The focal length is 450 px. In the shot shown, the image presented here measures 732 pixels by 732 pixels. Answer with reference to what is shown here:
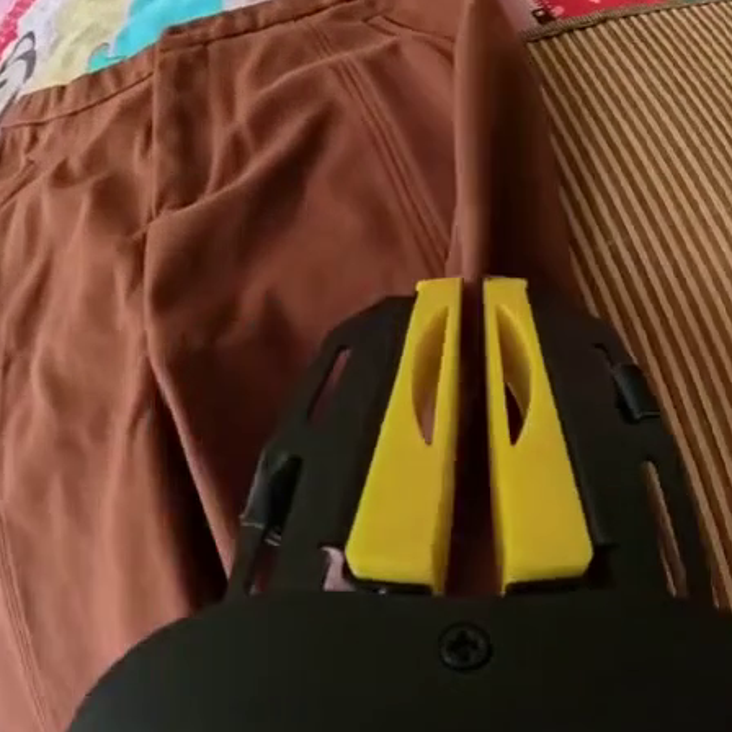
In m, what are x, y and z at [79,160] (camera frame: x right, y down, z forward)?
(-0.183, -0.115, 0.237)

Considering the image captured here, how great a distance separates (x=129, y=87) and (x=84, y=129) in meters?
0.041

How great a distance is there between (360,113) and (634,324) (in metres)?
0.147

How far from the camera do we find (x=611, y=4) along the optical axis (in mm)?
176

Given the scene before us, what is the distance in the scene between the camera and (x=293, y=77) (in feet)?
0.650

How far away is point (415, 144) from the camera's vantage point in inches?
6.85

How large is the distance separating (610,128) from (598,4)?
0.107 m

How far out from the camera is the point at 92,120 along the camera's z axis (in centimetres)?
25.1

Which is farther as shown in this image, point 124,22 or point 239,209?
point 124,22

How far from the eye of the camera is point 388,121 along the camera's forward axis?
7.03 inches

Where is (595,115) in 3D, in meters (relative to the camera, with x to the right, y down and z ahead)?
(0.098, -0.109, 0.161)

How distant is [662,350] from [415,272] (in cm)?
9.4

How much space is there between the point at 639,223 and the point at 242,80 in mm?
214

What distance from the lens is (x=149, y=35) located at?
0.906 ft

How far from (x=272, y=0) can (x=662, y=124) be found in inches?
10.00

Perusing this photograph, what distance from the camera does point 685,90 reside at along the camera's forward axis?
14.8 cm

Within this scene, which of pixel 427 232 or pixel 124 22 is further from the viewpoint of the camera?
pixel 124 22

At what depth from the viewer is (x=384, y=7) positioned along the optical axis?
0.704 ft

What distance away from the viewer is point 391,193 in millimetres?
172

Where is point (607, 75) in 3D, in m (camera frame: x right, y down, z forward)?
(0.109, -0.135, 0.163)
